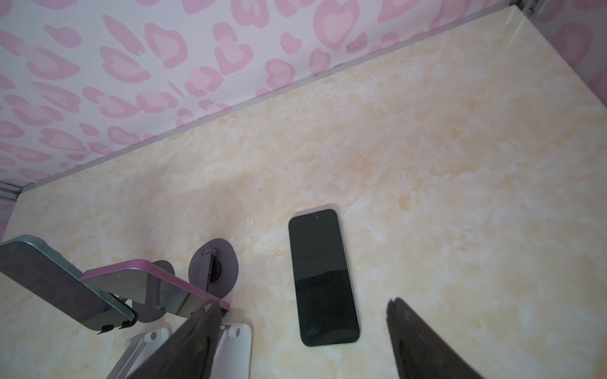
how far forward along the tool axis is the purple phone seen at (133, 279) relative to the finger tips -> 76 mm.
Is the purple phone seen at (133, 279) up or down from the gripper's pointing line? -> Down.
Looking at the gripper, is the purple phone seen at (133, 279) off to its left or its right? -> Left.
